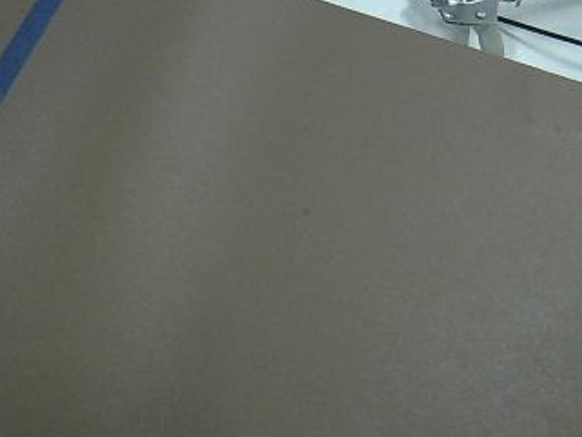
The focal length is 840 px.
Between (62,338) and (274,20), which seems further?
(274,20)

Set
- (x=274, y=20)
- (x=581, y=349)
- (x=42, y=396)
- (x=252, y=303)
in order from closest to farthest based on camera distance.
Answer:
(x=42, y=396), (x=252, y=303), (x=581, y=349), (x=274, y=20)

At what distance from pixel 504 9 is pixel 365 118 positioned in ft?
0.899

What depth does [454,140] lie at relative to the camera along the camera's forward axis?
1.112 ft

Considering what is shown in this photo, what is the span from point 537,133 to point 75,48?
0.622ft

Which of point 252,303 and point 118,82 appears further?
point 118,82

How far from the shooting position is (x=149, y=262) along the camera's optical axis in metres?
0.273

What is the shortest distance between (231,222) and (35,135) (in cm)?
7.5

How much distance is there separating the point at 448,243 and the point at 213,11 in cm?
13.7

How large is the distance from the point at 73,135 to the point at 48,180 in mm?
22

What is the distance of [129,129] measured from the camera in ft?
0.994

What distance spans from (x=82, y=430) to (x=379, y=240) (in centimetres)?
12.3

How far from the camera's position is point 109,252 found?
0.893 ft

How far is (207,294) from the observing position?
0.272 metres

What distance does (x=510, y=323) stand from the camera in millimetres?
294

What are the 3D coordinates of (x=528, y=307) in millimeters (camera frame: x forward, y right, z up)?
(300, 83, -31)

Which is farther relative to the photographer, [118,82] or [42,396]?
[118,82]

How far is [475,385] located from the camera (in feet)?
0.908

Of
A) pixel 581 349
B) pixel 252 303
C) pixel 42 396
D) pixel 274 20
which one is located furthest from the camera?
pixel 274 20

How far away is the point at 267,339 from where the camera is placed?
26.8 cm

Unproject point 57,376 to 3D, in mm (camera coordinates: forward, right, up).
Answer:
(244, -68, -46)

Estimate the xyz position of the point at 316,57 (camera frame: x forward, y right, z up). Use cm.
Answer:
(34.8, 1.0, 6.7)

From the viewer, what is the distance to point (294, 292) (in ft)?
0.919
